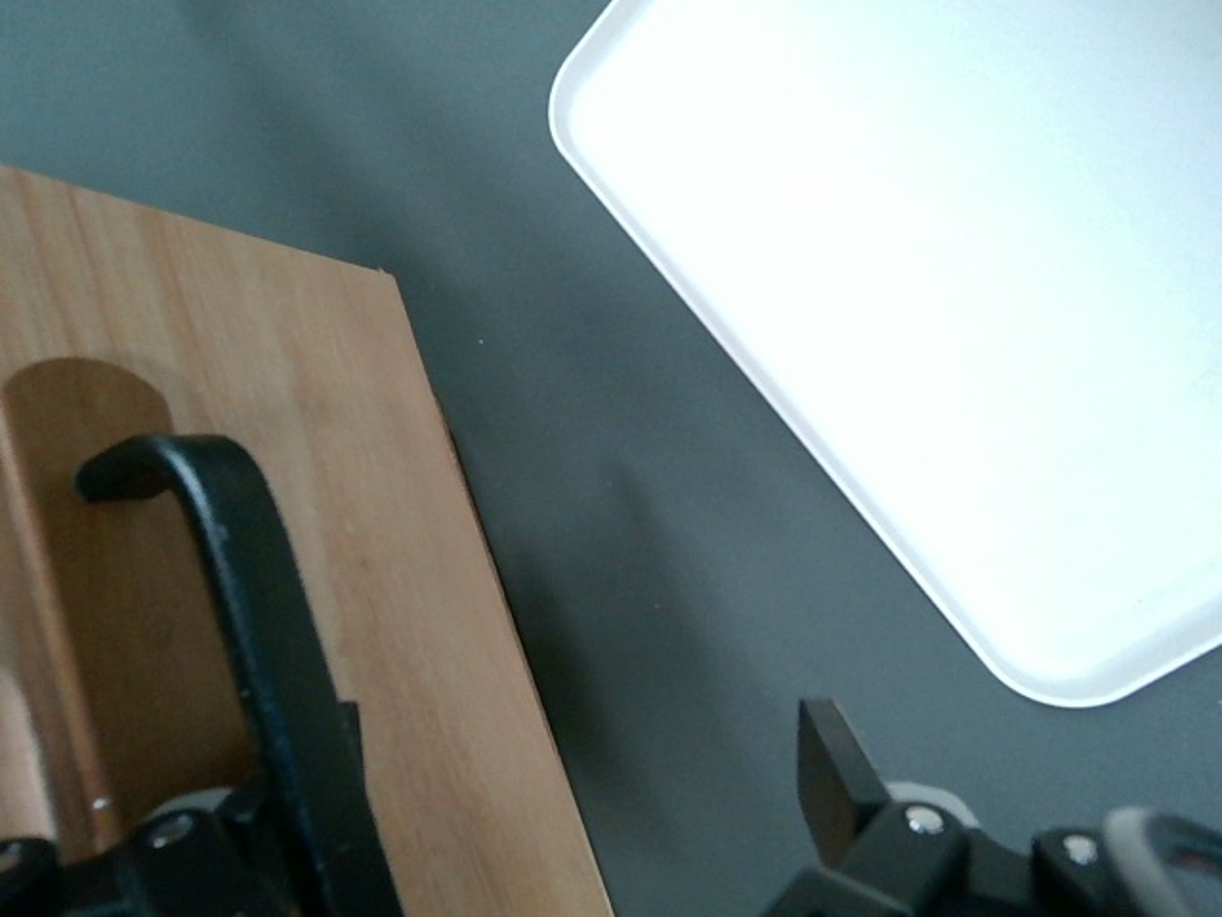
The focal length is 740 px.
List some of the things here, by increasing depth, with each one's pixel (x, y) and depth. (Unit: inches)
- wooden box: [119, 319], 7.1 in
- white plastic tray: [969, 253], 12.2 in

